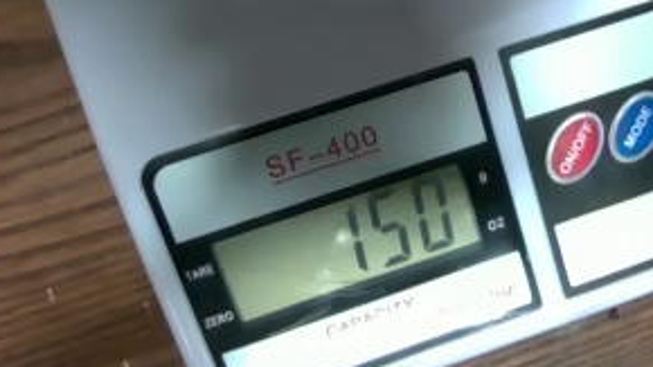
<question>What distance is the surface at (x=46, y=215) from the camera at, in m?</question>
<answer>About 0.168 m</answer>
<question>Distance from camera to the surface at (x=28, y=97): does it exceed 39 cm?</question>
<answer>No</answer>
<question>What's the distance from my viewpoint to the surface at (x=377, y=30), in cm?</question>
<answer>About 14.2 cm</answer>
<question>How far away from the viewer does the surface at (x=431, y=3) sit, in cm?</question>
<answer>About 14.1 cm</answer>
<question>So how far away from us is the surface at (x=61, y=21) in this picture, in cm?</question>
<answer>About 14.3 cm</answer>
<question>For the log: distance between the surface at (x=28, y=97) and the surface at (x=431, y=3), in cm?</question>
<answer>About 8.8 cm</answer>
